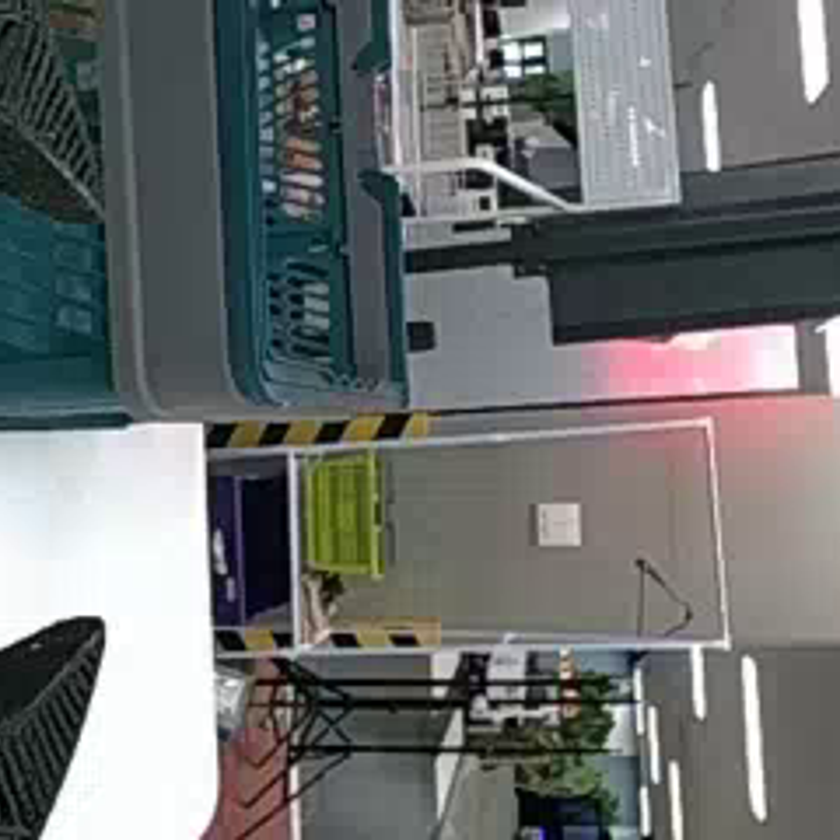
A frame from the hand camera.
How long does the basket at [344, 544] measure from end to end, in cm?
Approximately 31.0 cm.

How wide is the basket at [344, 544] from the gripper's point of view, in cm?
I'd put it at 21.3 cm.

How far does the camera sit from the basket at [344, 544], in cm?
Around 204.3 cm.

